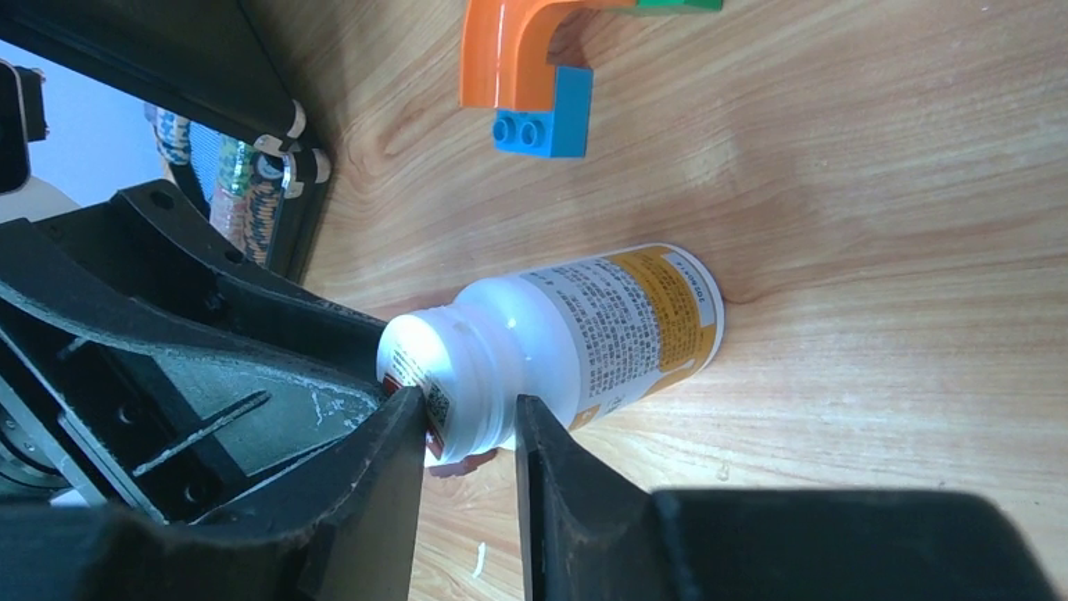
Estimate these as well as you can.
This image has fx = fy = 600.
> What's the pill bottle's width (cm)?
Approximately 4.4 cm.
